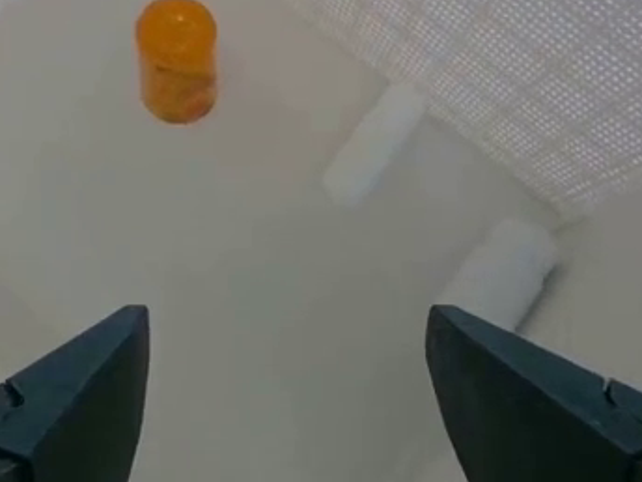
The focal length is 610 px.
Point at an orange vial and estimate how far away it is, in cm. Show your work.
Location: (176, 58)
Opposite edges: (139, 61), (215, 58)
Size in the image = sqrt((215 - 139)**2 + (61 - 58)**2) = 76 px
Real size ~ 3.6 cm
Depth = focal length * real size / size in the image = 610 * 3.6 / 76 = 28.9 cm
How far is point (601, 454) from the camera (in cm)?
6.3
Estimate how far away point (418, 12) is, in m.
0.292
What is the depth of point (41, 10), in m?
0.339
